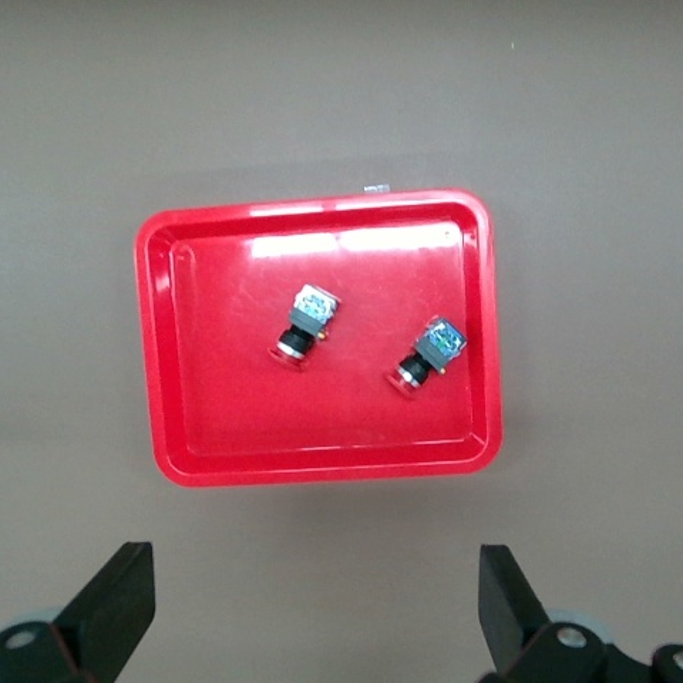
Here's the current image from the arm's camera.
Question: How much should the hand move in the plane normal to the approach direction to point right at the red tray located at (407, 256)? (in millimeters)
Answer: 62 to the right, 117 up

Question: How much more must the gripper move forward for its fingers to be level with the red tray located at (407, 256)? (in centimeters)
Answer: 37.8

